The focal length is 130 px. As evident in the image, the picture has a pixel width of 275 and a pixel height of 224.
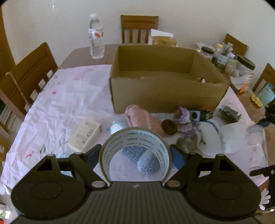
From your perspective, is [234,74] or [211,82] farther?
[234,74]

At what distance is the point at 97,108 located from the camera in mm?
330

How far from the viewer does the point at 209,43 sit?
3.960ft

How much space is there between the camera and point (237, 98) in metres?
0.386

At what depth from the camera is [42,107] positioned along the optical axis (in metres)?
0.327

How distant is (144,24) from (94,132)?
127.2 cm

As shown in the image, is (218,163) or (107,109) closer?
(218,163)

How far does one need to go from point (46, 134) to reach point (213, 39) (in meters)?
1.783

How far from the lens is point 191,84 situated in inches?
9.75

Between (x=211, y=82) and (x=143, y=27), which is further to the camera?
(x=143, y=27)

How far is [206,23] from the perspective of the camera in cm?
101.5

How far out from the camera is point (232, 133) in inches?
8.82

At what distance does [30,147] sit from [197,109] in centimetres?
45.5

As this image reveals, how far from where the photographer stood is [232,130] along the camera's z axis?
22.5 cm

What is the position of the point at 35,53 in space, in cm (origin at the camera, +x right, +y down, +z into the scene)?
(-47.9, -29.9, 41.3)

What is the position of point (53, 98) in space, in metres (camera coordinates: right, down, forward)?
(-0.270, -0.059, 0.357)

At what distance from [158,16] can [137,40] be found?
0.363 m

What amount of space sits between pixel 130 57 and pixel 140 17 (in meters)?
0.997

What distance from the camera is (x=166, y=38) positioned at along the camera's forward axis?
0.556 metres

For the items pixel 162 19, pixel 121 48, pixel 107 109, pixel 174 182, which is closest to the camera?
pixel 174 182

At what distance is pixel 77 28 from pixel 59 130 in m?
1.338

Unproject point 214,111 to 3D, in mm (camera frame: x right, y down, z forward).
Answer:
(241, -14, 337)

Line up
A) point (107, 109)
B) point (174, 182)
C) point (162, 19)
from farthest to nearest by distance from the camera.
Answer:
1. point (162, 19)
2. point (107, 109)
3. point (174, 182)
